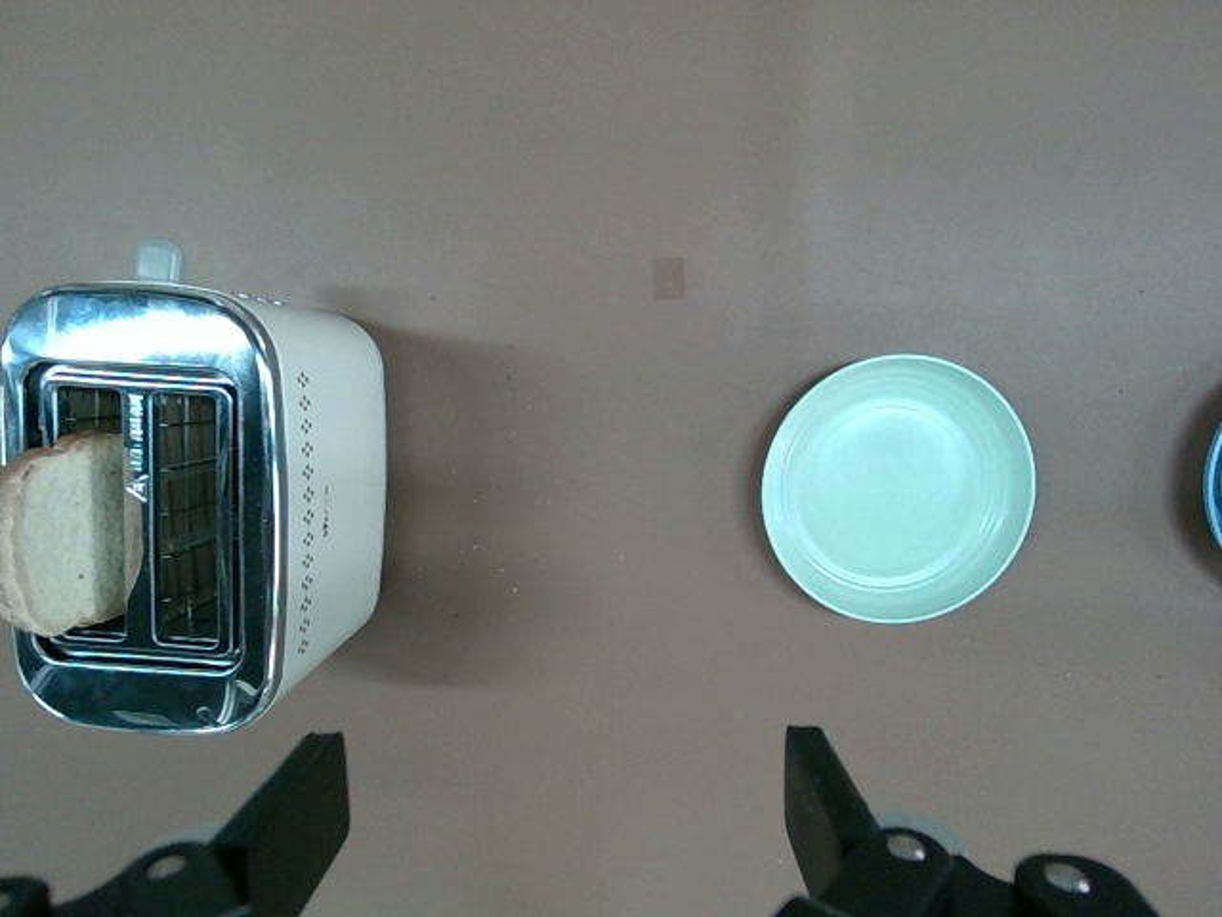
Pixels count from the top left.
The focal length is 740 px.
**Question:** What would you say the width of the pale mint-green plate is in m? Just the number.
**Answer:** 0.199

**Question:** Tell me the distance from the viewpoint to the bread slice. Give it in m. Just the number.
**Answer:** 0.383

